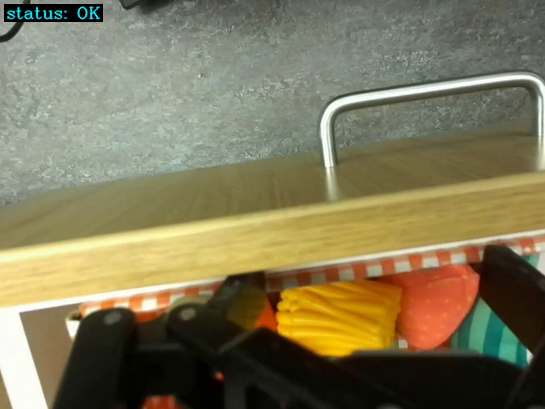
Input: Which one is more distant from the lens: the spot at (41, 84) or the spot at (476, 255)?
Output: spot at (41, 84)
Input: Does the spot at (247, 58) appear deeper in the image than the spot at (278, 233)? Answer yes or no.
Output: yes
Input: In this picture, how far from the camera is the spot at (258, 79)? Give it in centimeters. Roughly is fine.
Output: 91
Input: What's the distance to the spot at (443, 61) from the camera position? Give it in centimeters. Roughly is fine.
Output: 91
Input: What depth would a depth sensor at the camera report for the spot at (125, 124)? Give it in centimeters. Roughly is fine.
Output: 93
